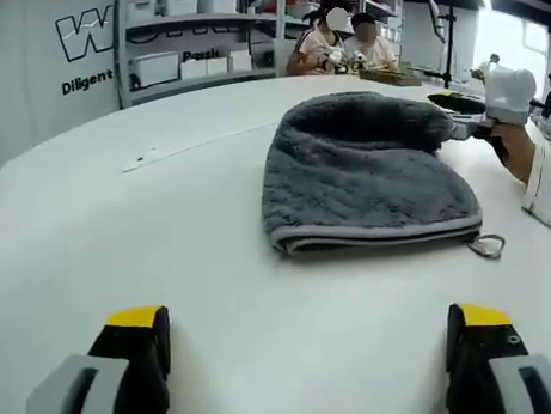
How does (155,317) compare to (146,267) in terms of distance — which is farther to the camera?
(146,267)

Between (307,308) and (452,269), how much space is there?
107 millimetres

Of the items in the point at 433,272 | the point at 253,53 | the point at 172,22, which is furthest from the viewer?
the point at 253,53

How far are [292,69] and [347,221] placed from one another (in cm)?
158.3

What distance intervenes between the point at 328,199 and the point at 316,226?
0.031m

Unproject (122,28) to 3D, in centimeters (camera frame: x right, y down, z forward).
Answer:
(-113.4, -121.7, 119.9)

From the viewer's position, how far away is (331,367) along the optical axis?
0.339 ft

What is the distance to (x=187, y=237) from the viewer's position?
189 millimetres

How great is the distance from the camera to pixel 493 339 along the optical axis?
5.8cm

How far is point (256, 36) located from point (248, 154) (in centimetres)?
297.9

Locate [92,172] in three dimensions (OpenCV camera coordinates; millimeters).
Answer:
(-279, -47, 307)

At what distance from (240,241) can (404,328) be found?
0.412ft

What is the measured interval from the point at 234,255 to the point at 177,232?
0.188 ft

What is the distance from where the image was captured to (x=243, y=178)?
26.5 centimetres

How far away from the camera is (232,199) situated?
0.762 feet

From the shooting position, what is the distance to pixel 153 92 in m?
1.714

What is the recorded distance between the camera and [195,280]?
0.154 m

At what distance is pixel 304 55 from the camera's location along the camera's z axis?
1.343 metres

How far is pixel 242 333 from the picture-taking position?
12.4 cm

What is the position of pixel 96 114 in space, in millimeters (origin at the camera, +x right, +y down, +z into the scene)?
(-1744, -841, 1846)

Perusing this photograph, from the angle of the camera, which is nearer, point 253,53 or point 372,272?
point 372,272

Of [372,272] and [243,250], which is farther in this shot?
[243,250]

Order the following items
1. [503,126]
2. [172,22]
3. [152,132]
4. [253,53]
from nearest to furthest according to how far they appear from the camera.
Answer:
[503,126], [152,132], [172,22], [253,53]
